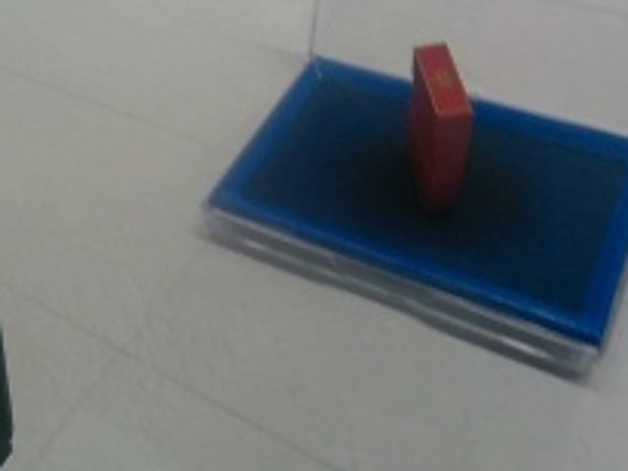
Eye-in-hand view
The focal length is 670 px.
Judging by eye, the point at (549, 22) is 0.282 m from the camera.
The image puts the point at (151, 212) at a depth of 0.253 m.
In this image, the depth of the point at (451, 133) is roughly 0.204 m.
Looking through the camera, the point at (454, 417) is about 0.198 m away.
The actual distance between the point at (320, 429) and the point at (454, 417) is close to 0.040 m.
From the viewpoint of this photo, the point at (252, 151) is 0.246 m away.
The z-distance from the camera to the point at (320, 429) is 0.197 m.
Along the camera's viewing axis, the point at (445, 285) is 0.208 m out.
